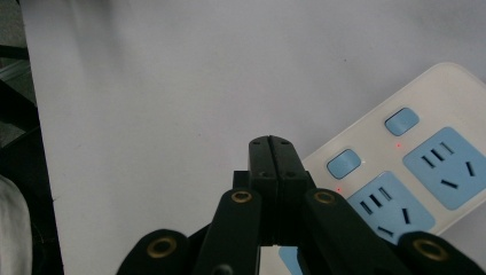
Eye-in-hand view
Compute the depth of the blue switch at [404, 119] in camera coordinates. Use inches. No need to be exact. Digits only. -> 6
